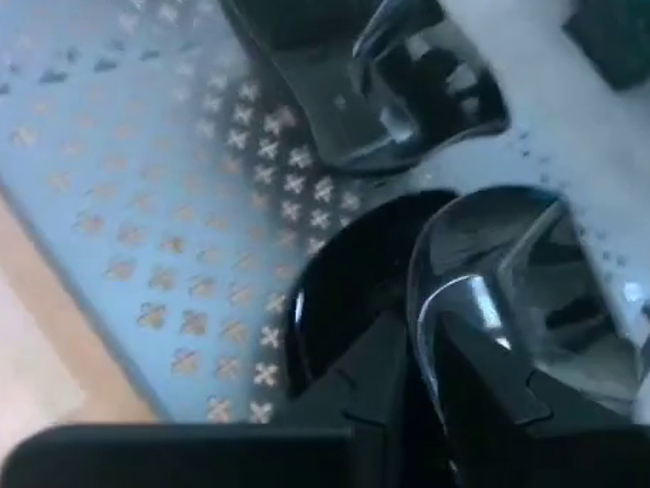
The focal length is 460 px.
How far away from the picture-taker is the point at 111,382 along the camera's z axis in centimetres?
24.5

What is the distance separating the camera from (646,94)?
2.152 meters

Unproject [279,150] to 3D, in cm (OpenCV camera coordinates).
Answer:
(-1.6, -3.3, 16.9)

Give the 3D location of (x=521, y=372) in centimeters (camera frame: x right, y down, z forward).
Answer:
(3.1, 2.0, 7.0)

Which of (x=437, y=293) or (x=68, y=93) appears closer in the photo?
(x=437, y=293)

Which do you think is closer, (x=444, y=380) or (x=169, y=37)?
(x=444, y=380)

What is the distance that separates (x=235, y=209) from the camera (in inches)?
6.06

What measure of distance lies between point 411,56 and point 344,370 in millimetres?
138

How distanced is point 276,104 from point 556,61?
7.203 feet

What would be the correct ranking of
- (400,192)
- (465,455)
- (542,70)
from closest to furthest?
(465,455), (400,192), (542,70)

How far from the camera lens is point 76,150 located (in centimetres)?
14.5

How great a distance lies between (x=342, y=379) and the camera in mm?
71

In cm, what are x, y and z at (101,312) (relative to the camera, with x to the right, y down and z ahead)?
(-5.9, 1.8, 12.9)

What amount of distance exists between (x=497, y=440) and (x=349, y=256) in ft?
0.242

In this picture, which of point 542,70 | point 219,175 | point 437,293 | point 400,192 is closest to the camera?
point 437,293

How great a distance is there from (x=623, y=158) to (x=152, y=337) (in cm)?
220.5

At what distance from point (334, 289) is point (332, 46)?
0.099 meters

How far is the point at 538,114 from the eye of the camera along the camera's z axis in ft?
5.734

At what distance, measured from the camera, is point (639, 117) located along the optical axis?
203.5 cm

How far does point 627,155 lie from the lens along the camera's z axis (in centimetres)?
186.9

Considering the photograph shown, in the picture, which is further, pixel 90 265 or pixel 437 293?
pixel 90 265

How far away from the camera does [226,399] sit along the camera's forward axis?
0.130 m

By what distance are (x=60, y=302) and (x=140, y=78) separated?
0.145m
